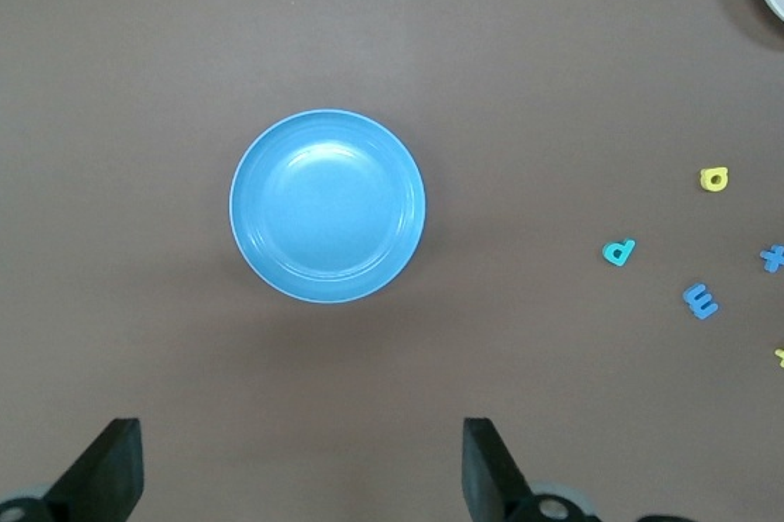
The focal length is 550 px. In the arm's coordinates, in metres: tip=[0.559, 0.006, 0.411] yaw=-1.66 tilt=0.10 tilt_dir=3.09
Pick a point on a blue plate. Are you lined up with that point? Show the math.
Blue plate: at (328, 189)
Where the gripper would land: (326, 209)
Error right in the image ~ 0.003 m
Error up in the image ~ 0.021 m
Image right, in the arm's axes = (cos(yaw), sin(yaw)) = (cos(-1.66), sin(-1.66)) = (-0.089, -0.996)
Image up, in the arm's axes = (-sin(yaw), cos(yaw)) = (0.996, -0.089)
Move = error right * image right + error up * image up = 0.003 * (-0.089, -0.996) + 0.021 * (0.996, -0.089) = (0.021, -0.005) m
Target = tip + move = (0.559, 0.006) + (0.021, -0.005) = (0.580, 0.001) m
Distance to move = sqrt(0.021**2 + (-0.005)**2) = 0.022 m
Lined up (within 0.02 m)? 0.022 >= 0.02, so no
